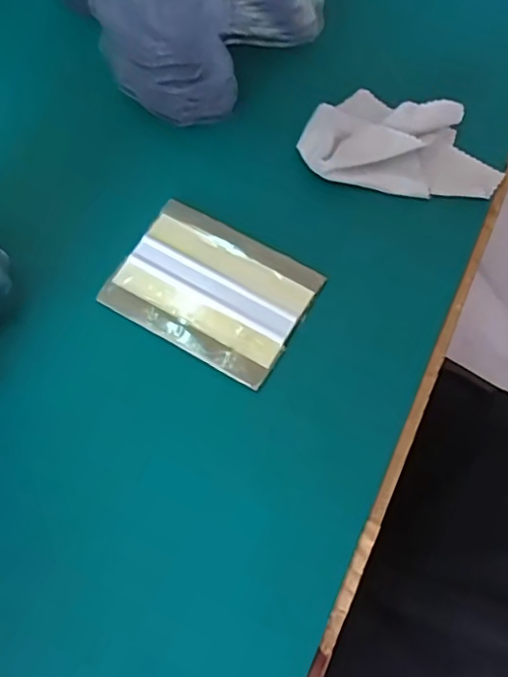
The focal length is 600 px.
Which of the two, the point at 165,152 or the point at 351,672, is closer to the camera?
the point at 351,672

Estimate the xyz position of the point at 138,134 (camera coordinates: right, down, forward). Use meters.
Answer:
(-0.094, -0.165, 0.480)

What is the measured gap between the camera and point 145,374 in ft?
1.190

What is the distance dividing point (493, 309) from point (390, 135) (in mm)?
690

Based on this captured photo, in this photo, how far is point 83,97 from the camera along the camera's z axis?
0.467 metres

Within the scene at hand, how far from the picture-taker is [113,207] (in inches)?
19.74

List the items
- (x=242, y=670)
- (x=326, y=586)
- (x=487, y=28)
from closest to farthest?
(x=242, y=670) → (x=326, y=586) → (x=487, y=28)

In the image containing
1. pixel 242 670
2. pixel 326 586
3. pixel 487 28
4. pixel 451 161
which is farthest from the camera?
pixel 487 28

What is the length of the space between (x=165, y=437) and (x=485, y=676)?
0.212 meters

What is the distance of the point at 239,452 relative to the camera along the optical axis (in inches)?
14.05

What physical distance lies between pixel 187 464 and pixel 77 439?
0.211ft

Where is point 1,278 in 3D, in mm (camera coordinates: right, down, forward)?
(-134, -32, 313)

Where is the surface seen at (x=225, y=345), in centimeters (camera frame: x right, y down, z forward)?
(-1.5, 0.4, 31.5)

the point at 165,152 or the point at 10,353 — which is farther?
the point at 165,152

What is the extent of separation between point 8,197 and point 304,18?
0.276 m

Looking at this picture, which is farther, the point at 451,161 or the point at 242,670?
the point at 451,161

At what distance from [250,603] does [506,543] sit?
0.157 m

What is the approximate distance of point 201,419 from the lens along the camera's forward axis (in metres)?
0.362

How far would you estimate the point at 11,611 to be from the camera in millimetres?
279

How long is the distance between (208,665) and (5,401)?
0.172 meters

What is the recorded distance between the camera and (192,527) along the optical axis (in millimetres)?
332

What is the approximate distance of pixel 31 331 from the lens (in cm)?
34.3

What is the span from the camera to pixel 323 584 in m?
0.321
